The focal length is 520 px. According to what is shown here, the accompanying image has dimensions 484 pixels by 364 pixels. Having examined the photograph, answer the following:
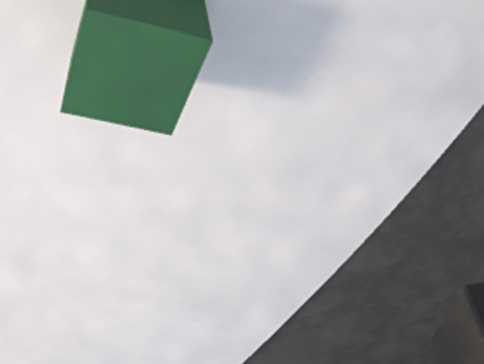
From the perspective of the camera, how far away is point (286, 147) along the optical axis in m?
0.275

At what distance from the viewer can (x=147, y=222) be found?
304mm

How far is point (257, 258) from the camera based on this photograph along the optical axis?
0.346m

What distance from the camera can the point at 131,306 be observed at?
0.373m

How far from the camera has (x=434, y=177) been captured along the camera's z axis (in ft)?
1.030

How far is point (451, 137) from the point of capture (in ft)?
0.938

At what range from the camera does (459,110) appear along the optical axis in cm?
27.1

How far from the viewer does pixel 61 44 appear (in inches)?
8.28
